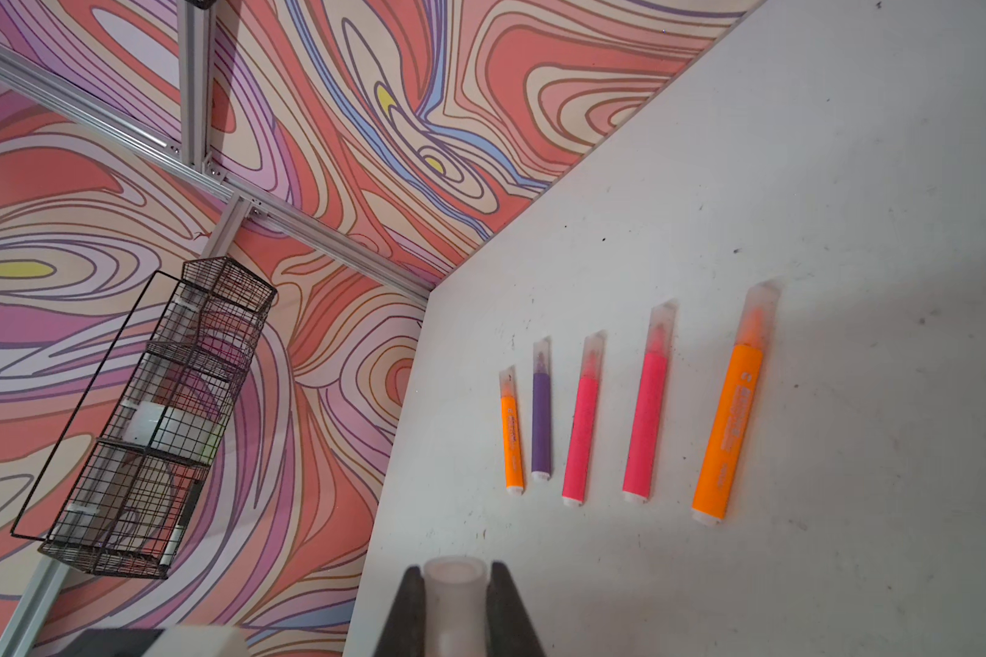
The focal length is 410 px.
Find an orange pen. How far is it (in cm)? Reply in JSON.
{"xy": [512, 447], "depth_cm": 39.8}
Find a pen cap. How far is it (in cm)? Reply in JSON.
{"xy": [756, 322], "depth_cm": 24.1}
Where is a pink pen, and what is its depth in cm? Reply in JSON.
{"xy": [593, 345], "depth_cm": 35.6}
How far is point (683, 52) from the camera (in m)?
0.416
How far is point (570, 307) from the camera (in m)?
0.414
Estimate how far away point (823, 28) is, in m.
0.284
